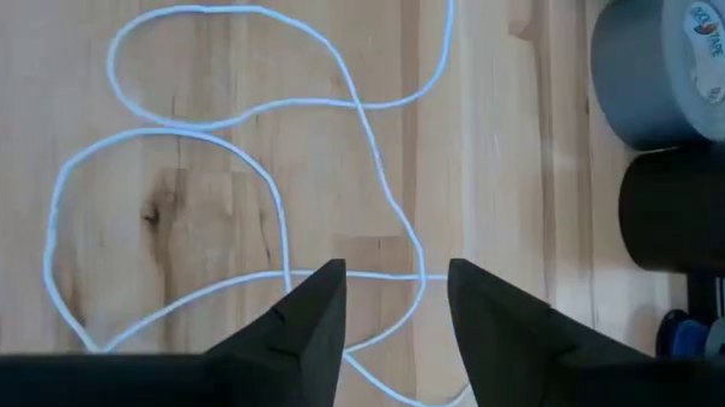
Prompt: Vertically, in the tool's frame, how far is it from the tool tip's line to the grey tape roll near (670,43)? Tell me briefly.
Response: Nudge it 7.4 cm up.

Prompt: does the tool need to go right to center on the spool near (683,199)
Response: yes

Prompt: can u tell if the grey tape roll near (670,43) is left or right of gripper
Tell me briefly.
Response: Right, judging by the image.

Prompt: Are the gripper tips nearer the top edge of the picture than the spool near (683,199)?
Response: No.

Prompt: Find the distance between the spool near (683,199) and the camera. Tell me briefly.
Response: The camera is 28.3 cm from the spool near (683,199).

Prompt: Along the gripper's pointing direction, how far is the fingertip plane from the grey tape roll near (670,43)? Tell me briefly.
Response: The grey tape roll near (670,43): 20.2 cm.

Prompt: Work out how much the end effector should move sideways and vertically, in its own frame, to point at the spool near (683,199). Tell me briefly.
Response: Move the gripper 22.7 cm right and 3.4 cm down.

